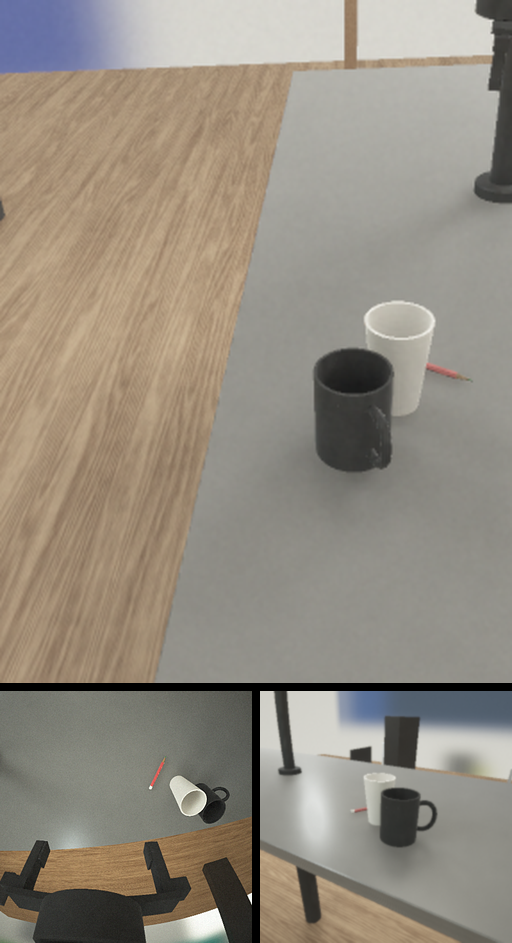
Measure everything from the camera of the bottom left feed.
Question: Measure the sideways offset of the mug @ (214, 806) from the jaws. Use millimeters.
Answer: 317 millimetres right

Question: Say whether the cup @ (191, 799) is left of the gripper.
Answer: nope

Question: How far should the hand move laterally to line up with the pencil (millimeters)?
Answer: 140 millimetres right

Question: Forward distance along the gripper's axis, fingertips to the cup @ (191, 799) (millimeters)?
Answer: 233 millimetres

